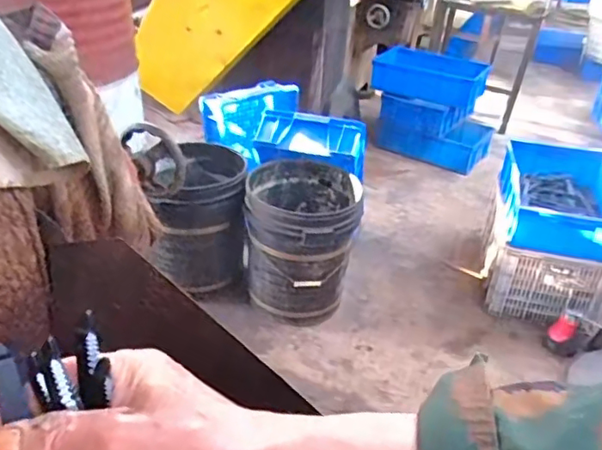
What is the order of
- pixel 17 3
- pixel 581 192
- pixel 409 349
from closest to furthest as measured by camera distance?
1. pixel 17 3
2. pixel 409 349
3. pixel 581 192

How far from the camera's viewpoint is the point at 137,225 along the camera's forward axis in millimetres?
680

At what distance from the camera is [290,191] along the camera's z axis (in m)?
1.994

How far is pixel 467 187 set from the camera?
2866mm

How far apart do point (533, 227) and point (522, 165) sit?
486mm

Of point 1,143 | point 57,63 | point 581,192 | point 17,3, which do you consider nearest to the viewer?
point 1,143

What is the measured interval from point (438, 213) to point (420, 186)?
0.232m

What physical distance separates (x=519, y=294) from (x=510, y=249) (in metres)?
0.179

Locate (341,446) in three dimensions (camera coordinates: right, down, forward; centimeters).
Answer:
(1.8, 9.9, 25.3)

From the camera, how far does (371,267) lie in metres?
2.236

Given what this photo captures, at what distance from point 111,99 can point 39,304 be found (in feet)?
4.824

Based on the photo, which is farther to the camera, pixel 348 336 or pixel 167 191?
pixel 348 336

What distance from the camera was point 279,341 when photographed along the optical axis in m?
1.767

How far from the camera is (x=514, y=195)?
6.073 ft

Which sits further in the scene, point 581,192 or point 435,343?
point 581,192

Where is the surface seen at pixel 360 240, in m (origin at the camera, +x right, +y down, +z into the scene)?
(0.252, 0.067, 2.375)

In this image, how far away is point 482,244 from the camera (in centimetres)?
232.8

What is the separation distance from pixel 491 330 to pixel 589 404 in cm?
171.2

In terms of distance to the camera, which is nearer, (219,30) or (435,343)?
(435,343)

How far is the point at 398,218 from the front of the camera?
99.83 inches

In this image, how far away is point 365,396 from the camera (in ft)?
5.229

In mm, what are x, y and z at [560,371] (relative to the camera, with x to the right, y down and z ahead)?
(826, 467, 1797)

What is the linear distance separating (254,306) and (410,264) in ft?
2.330
